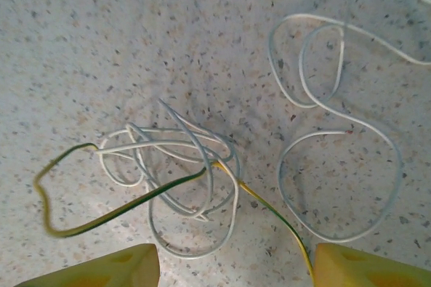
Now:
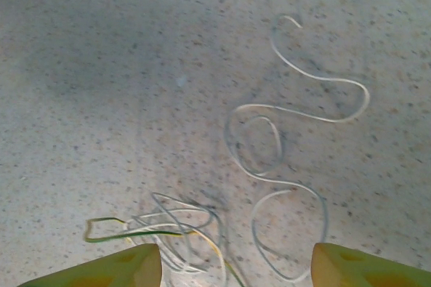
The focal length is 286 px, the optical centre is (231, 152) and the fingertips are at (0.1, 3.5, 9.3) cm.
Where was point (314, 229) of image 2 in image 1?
[357, 186]
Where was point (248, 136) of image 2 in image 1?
[296, 55]
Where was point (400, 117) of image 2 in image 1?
out of view
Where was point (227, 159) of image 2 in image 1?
[263, 78]
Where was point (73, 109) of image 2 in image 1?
out of view
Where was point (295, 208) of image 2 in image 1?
[339, 157]
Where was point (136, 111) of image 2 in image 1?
out of view
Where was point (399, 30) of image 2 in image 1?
out of view
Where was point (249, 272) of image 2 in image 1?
[263, 223]
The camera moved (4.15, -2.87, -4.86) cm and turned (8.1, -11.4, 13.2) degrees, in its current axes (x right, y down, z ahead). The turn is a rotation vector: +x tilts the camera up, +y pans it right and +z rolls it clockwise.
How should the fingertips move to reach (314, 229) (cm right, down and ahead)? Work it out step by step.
In image 1: (357, 186)
Lens distortion: small
Corrected for the turn = (357, 186) rotated by (-8.1, 11.4, -13.2) degrees = (446, 193)
Parallax in x = 446 - 314 = 132 px
Pixels from centre = 446 - 231 = 215 px
Depth = (focal length × move right - pixels from centre × move ahead) / parallax = (286 × 4.15 - 215 × (-4.86)) / 132 = (1186.9 - (-1044.9)) / 132 = 2231.8 / 132 = 16.9 cm
Right of the camera = (x - centre x) × depth / focal length = (314 - 231) × 16.9 / 286 = 4.9 cm
Down from the camera = (y - centre y) × depth / focal length = (229 - 152) × 16.9 / 286 = 4.5 cm
Offset = (right, down, depth) - fingertips = (4.9, 4.5, 16.9) - (0.1, 3.5, 9.3) = (4.8, 1.0, 7.6) cm
Would closing now pinch that exact spot? no
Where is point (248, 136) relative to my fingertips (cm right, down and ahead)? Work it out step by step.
In image 1: (296, 55)
Lens distortion: small
Corrected for the turn = (296, 55) rotated by (-8.1, 11.4, -13.2) degrees = (334, 75)
Parallax in x = 334 - 248 = 86 px
Pixels from centre = 334 - 231 = 103 px
Depth = (focal length × move right - pixels from centre × move ahead) / parallax = (286 × 4.15 - 103 × (-4.86)) / 86 = (1186.9 - (-500.58)) / 86 = 1687.48 / 86 = 19.6 cm
Right of the camera = (x - centre x) × depth / focal length = (248 - 231) × 19.6 / 286 = 1.2 cm
Down from the camera = (y - centre y) × depth / focal length = (136 - 152) × 19.6 / 286 = -1.1 cm
Offset = (right, down, depth) - fingertips = (1.2, -1.1, 19.6) - (0.1, 3.5, 9.3) = (1.1, -4.6, 10.3) cm
Would closing now pinch that exact spot? no
